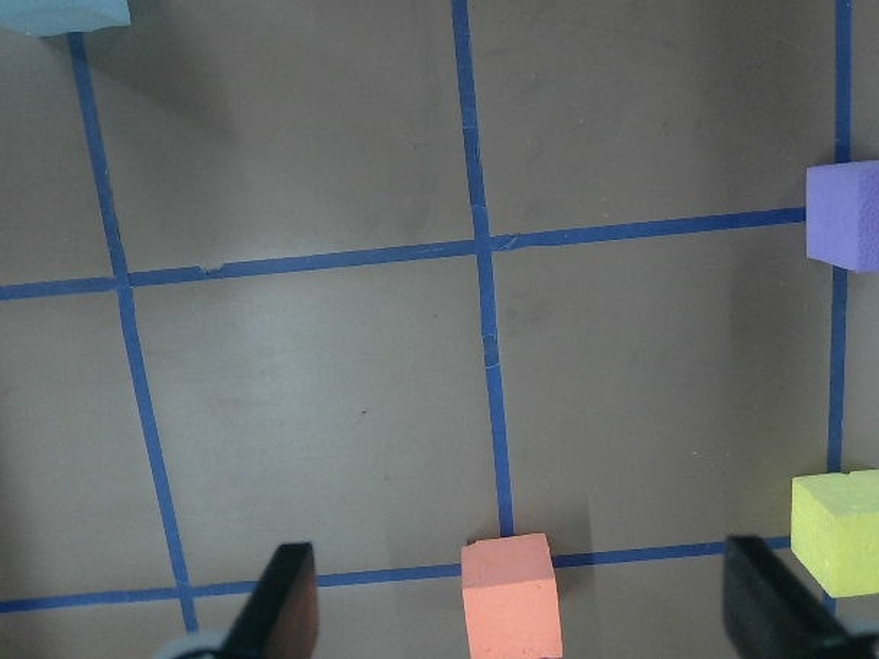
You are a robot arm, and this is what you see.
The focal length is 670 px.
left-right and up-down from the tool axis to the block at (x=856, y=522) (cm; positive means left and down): -23.5, 10.4
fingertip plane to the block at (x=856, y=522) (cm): 25.4
